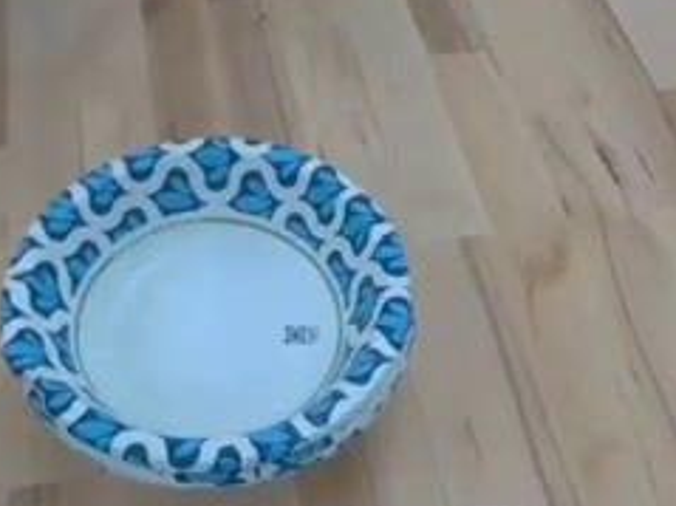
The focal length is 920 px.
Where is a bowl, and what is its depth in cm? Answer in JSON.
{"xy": [207, 281], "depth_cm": 46.6}
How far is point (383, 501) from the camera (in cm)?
41.8
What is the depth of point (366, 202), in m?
0.433
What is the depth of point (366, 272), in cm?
43.0
